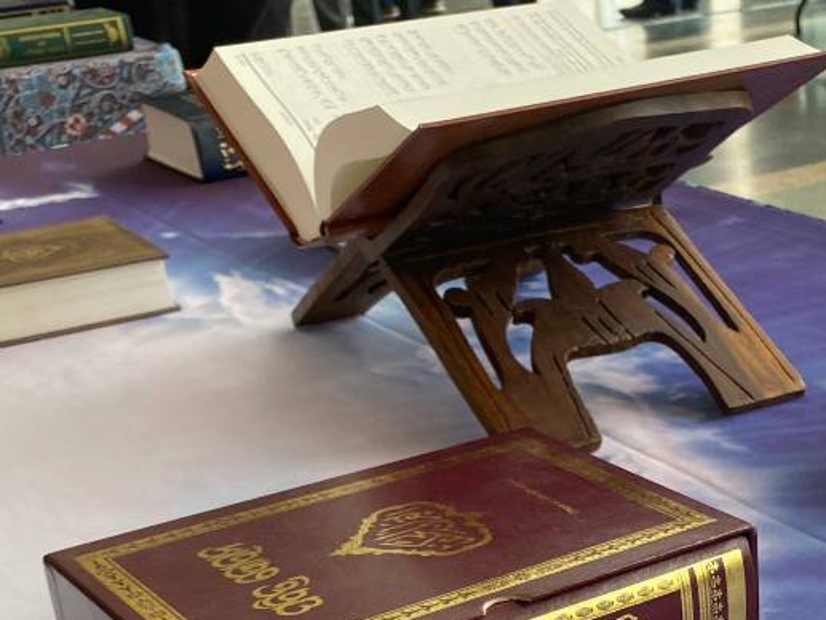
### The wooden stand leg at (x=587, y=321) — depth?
1.30 metres from the camera.

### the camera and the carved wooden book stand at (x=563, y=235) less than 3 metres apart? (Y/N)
Y

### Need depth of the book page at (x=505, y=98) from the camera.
About 1.18 metres from the camera.

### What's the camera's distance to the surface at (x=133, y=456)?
1.30 metres from the camera.

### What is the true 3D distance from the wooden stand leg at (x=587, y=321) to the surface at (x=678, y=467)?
About 0.12 metres apart.

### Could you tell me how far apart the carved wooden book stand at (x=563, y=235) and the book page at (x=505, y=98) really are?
My estimate is 0.17 metres.

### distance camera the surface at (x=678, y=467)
Close to 1.22 metres.

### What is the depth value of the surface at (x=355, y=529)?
Roughly 1.03 metres from the viewpoint.

